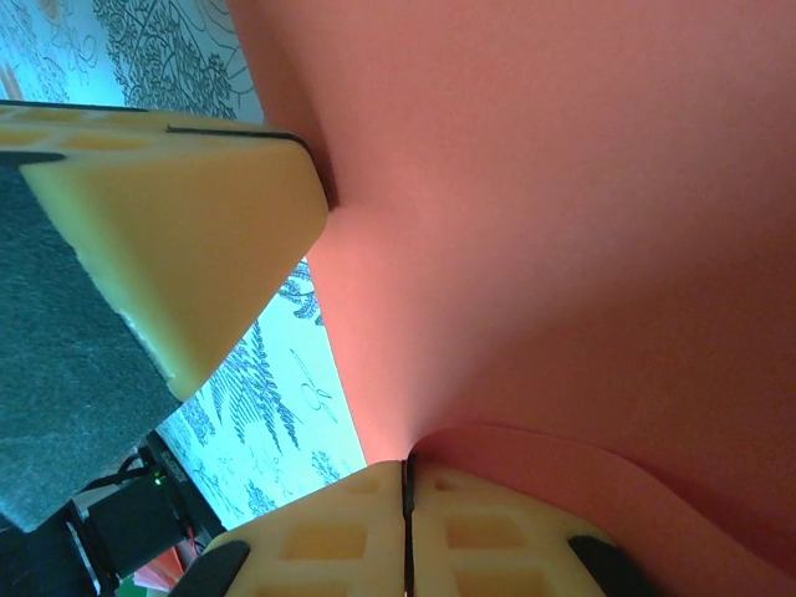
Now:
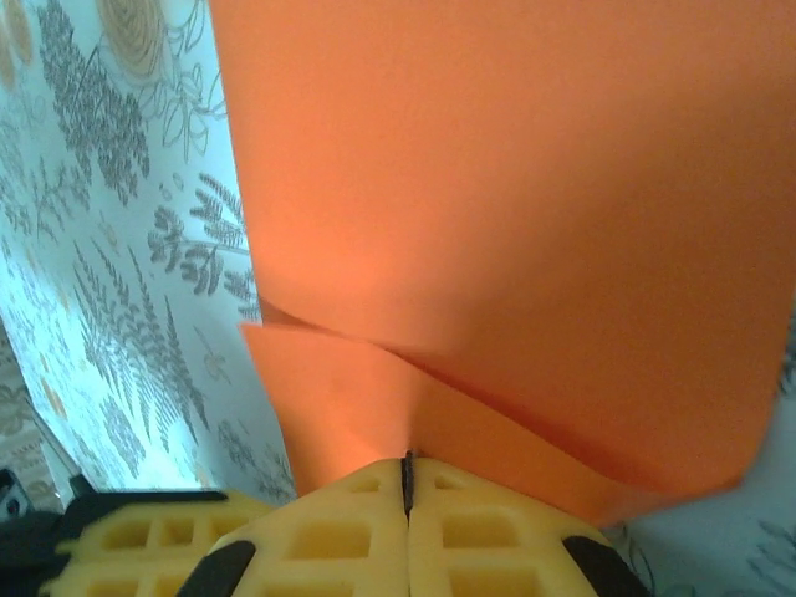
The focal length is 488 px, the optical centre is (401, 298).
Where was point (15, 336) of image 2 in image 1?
hidden
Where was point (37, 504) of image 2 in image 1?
hidden
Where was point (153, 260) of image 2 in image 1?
hidden
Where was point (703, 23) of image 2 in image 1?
out of view
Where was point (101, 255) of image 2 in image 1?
hidden
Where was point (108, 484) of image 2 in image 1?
[171, 434]
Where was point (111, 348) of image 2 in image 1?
hidden
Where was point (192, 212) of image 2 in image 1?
hidden
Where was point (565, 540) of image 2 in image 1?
on the gripper
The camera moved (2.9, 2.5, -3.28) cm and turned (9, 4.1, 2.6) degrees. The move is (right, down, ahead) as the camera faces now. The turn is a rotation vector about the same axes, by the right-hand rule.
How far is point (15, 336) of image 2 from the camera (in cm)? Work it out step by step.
In image 1: hidden, so can't triangulate
Estimated depth: about 47.7 cm
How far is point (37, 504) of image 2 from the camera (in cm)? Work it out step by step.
In image 1: hidden, so can't triangulate
Estimated depth: about 62.8 cm
